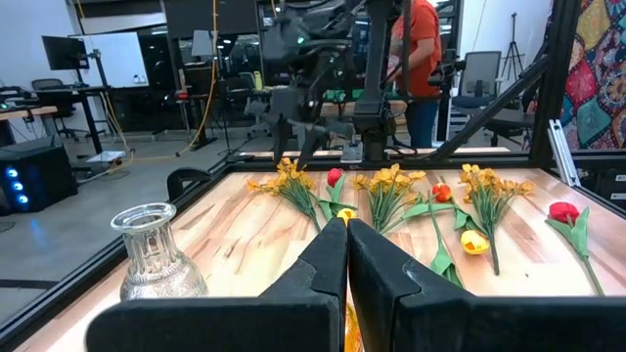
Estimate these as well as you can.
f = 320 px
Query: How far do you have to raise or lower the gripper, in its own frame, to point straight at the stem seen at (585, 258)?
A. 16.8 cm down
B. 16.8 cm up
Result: A
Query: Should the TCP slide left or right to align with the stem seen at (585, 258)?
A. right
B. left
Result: A
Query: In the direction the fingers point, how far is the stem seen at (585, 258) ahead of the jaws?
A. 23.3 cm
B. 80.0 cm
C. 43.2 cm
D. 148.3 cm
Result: A
